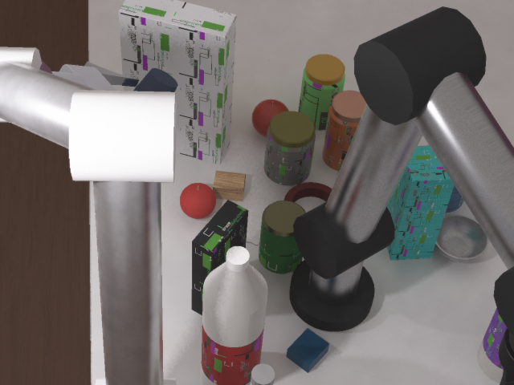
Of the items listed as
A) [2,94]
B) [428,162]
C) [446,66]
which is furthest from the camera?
[428,162]

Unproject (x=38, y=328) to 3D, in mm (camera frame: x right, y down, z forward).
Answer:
(-556, 346, 2506)

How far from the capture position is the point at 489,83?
1.962m

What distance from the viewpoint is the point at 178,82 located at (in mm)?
1657

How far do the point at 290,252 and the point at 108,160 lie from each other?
61.7cm

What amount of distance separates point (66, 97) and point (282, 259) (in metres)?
0.600

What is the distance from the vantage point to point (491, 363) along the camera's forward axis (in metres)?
1.510

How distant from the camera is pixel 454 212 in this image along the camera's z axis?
174.4cm

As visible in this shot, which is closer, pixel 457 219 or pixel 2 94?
pixel 2 94

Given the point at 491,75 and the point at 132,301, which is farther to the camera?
the point at 491,75

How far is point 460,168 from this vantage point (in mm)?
1101

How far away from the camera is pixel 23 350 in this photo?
246.4 cm

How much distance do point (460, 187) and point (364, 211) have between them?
0.836 ft

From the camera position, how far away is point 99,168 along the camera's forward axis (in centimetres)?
103.0

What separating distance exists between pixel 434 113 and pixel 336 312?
0.534 metres

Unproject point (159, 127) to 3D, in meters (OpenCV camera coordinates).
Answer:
(-0.101, -0.068, 1.019)

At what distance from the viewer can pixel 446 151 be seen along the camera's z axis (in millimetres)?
1108
